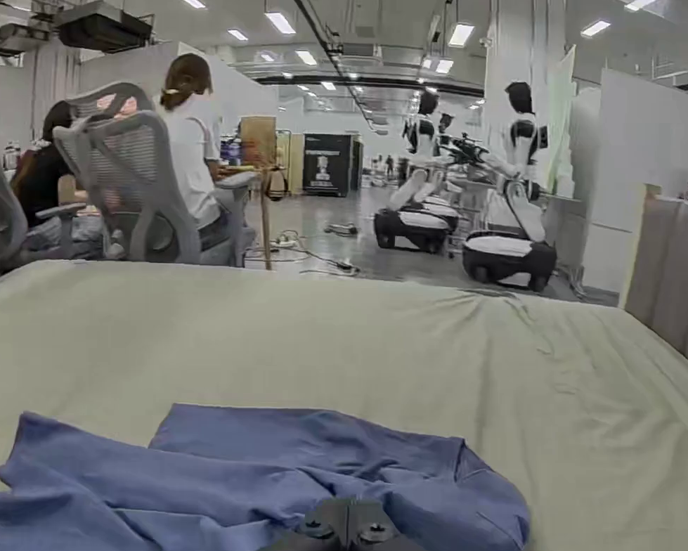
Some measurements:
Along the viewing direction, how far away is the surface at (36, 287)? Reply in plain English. Depth: 0.919 meters.
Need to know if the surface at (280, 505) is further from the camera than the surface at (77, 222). nope
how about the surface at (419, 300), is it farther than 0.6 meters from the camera yep
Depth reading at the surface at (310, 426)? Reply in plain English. Close to 0.444 meters.
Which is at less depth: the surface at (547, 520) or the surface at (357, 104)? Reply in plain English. It's the surface at (547, 520).
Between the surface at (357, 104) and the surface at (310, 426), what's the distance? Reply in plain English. Best guess: 7.793 meters.
